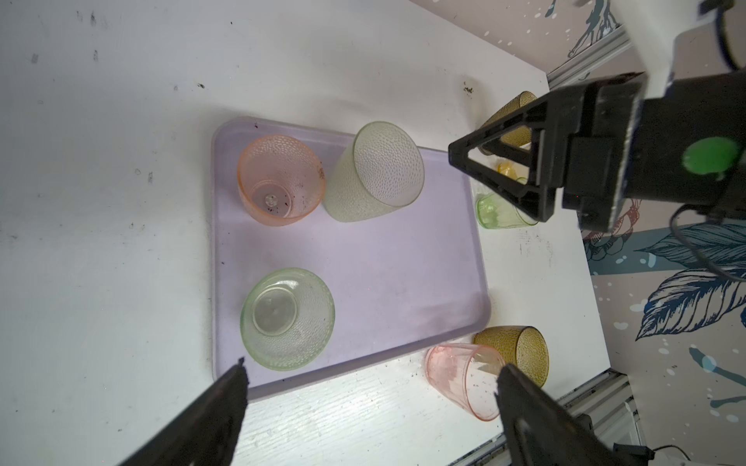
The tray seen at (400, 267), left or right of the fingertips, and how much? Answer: Right by 44mm
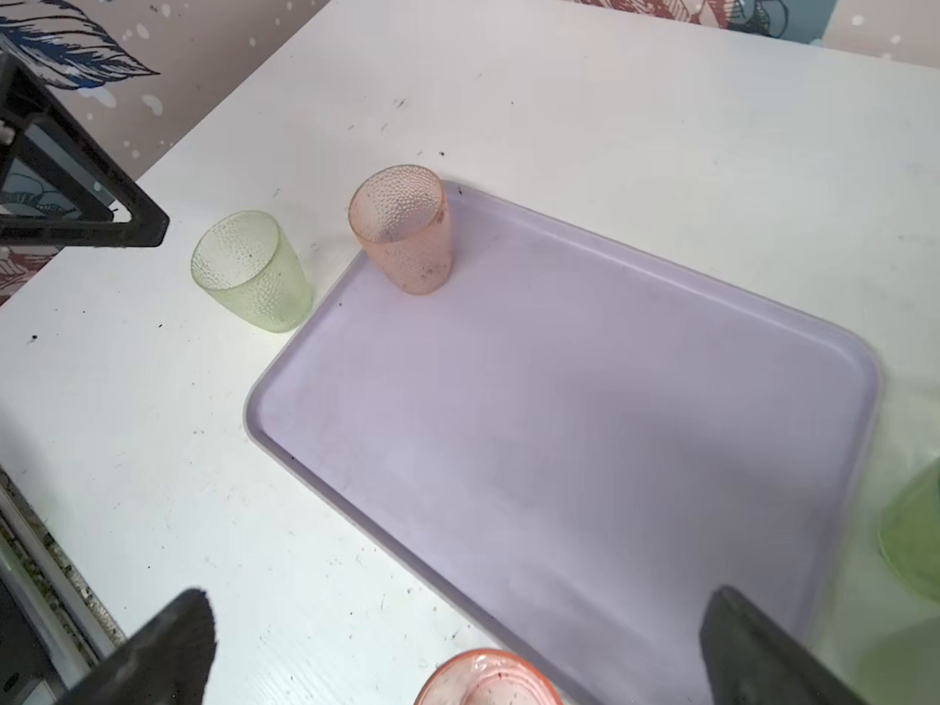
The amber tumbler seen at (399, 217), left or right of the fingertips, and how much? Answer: Left by 45mm
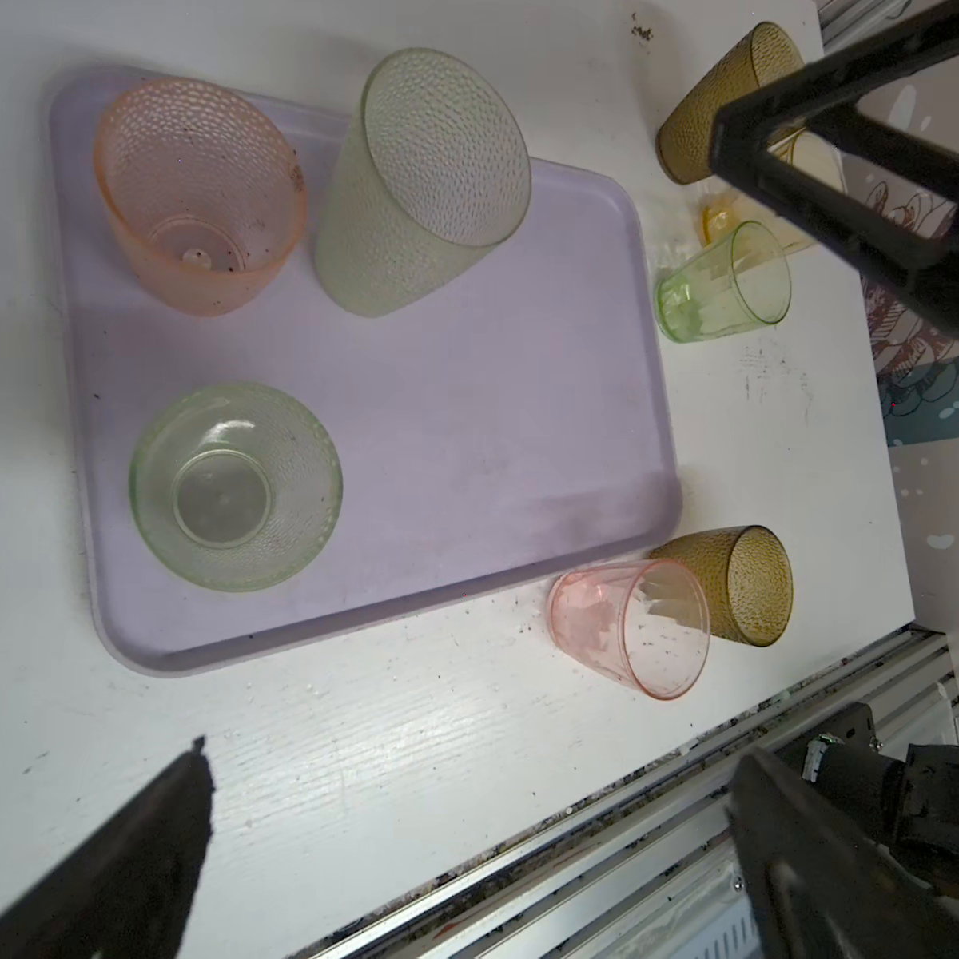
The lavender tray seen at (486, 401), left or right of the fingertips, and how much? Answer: Right by 15mm
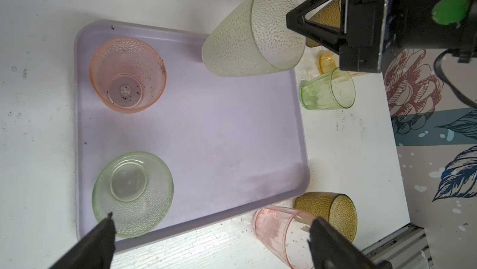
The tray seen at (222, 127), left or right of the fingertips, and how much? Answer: Right by 21mm
